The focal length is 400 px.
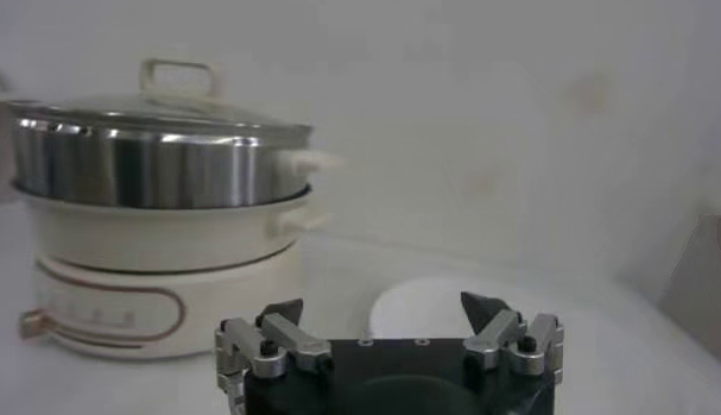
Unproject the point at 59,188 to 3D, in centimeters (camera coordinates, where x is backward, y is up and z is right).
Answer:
(-32.0, 1.5, -24.3)

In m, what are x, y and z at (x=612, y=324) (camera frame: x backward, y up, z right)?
(-0.525, -0.159, 0.344)

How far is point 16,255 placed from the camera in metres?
0.578

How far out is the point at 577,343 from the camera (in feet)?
1.530

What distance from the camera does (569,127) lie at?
0.684 m

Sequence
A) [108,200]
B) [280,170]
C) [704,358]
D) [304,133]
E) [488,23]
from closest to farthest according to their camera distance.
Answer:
[108,200]
[280,170]
[304,133]
[704,358]
[488,23]

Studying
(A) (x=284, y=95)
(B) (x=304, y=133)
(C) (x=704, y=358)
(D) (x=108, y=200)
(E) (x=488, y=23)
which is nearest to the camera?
(D) (x=108, y=200)

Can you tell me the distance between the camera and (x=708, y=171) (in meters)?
0.659

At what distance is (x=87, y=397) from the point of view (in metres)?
0.329

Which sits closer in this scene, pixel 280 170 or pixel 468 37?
pixel 280 170

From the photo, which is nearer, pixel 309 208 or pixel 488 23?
pixel 309 208

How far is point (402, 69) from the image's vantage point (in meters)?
0.716

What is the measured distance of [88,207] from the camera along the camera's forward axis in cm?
32.4

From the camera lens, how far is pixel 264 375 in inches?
5.75

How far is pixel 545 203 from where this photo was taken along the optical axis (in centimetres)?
71.5

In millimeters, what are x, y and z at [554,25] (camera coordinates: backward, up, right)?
(-657, 307, 328)

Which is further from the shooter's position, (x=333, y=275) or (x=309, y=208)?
(x=333, y=275)

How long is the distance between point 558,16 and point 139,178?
2.229 ft

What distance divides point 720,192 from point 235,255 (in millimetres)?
796

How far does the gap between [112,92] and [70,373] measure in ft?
2.187

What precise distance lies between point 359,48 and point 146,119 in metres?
0.489

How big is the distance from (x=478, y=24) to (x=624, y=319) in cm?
52.5

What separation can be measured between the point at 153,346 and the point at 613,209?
2.423 ft
